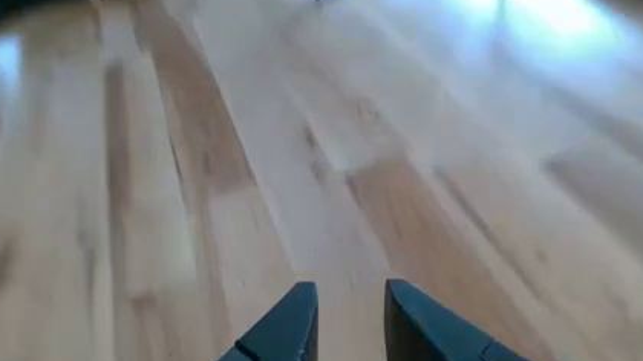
(1) distance from camera to pixel (80, 72) in cm? Leave out the unit.
Solution: 44.0
(2) Please report the distance between the lens and pixel (259, 118). Measure in cm. Leave out the unit.
Solution: 33.9
(3) Who's closer to the camera, pixel (46, 149) or pixel (228, 49)?
Solution: pixel (46, 149)
(4) Could you work out the distance between pixel (259, 118) and pixel (430, 69) in cm? Leave out the unit.
Solution: 12.2
(5) Which of the two, pixel (430, 69) or pixel (173, 214), is further from the camera?
Solution: pixel (430, 69)
(6) In this picture, how far from the camera is pixel (605, 123) in cm? Leave out the unit.
Solution: 27.8
(7) Estimate the distance that separates pixel (605, 123) and pixel (173, 214). Measure in cm. Leave out the unit.
Solution: 24.4
(8) Could you tell me how far apart pixel (228, 49) and pixel (46, 149) really are in cm? Leave out the unit.
Solution: 16.5
